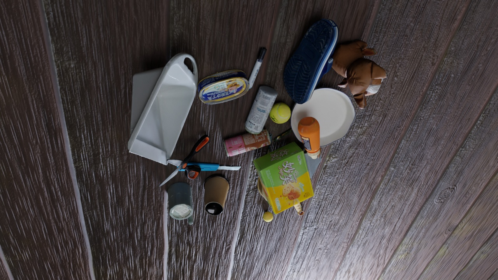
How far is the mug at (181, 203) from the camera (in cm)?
123.8
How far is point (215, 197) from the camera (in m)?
1.175
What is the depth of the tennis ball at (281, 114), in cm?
110.5
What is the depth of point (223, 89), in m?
0.994
